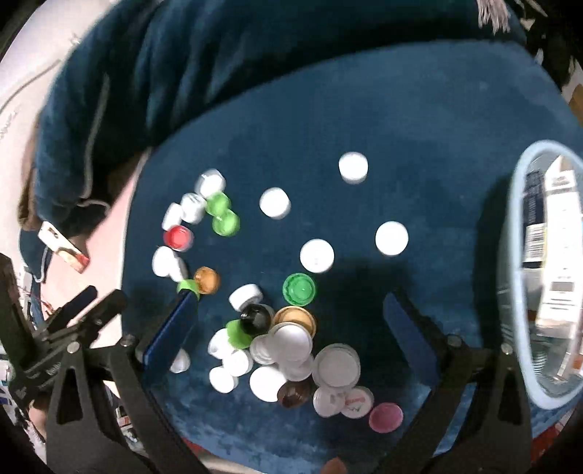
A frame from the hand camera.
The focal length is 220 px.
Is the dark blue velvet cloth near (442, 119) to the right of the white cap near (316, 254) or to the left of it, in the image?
right
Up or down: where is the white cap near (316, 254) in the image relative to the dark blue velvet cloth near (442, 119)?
down
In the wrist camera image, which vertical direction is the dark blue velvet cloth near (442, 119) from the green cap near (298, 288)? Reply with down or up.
up
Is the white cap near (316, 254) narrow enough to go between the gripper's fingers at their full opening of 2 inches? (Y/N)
Y
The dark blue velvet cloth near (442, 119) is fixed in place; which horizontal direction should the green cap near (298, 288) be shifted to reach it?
right
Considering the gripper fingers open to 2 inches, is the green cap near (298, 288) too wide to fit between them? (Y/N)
N
